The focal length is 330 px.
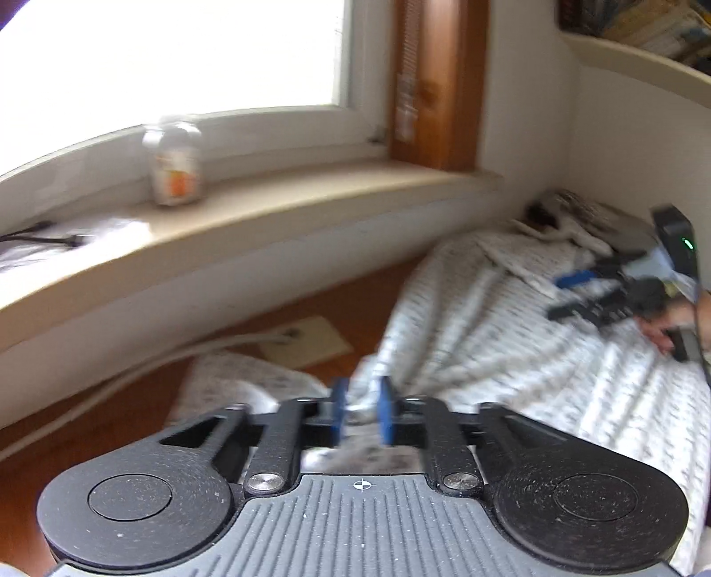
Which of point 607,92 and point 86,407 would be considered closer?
point 86,407

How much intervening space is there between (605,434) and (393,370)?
178 mm

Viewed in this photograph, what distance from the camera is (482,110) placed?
37.9 cm

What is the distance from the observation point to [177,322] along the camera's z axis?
0.252 metres

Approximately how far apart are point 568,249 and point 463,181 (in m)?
0.237

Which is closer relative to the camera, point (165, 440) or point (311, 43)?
point (165, 440)

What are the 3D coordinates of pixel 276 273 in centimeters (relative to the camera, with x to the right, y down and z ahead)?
(-8.0, -2.8, 30.4)

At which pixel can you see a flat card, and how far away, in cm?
(307, 341), 28.2 cm

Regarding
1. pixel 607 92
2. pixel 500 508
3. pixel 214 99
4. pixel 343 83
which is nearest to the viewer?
pixel 500 508

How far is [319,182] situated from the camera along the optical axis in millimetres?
307

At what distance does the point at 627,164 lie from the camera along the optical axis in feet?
2.089

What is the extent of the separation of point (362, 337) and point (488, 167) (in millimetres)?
366

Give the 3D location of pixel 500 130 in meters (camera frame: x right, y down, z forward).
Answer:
(0.222, -0.279, 0.449)

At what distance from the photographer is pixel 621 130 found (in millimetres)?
610

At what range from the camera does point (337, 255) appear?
346 millimetres

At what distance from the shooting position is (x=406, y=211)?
38.7 centimetres

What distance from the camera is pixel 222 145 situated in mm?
296

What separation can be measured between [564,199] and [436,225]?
46.4 cm

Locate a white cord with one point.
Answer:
[133,373]
